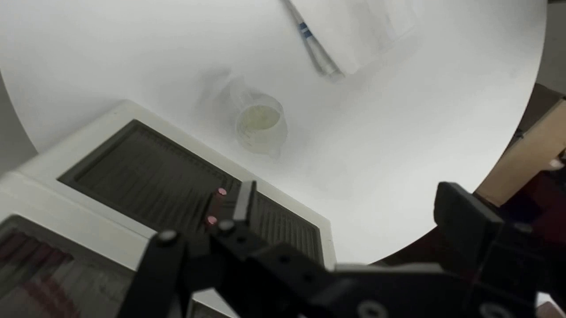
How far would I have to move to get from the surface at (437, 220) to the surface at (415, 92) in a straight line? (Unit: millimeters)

463

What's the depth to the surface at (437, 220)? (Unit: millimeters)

160

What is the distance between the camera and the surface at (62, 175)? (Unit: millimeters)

369

